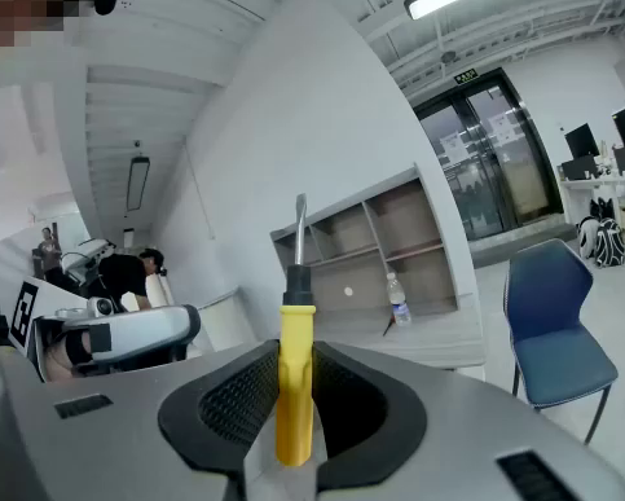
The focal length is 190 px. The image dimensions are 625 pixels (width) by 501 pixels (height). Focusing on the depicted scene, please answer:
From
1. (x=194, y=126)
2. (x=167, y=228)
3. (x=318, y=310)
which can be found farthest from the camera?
(x=167, y=228)

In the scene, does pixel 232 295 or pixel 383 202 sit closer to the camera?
pixel 383 202

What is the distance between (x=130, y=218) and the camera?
2504 millimetres

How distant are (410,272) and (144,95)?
89.28 inches

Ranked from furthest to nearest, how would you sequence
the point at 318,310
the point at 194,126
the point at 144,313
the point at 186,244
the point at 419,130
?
the point at 186,244
the point at 194,126
the point at 318,310
the point at 419,130
the point at 144,313

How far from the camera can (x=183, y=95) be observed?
3.948 feet

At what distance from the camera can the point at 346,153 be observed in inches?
34.82

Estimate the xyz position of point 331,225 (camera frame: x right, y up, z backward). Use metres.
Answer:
(0.104, 0.130, -1.031)

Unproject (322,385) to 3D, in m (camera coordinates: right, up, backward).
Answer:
(0.007, -0.073, -0.094)

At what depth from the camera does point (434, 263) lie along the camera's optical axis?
786 millimetres

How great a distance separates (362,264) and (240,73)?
163.4 centimetres

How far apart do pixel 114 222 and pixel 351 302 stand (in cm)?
380.9

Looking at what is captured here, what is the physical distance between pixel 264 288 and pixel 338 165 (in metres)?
1.038

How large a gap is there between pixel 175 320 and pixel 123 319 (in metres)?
0.036

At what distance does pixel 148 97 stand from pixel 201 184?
36.89 inches

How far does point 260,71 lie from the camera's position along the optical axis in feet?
3.319

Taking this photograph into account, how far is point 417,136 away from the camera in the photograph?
2.284 ft

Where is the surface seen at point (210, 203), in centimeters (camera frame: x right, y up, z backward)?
(-95.6, 43.7, -165.4)

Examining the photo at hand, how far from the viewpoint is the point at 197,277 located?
2211 millimetres

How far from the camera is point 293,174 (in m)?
1.080

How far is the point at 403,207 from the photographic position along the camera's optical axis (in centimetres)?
80.7

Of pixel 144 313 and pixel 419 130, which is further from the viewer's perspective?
pixel 419 130

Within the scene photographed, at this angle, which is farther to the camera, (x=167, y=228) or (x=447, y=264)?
(x=167, y=228)
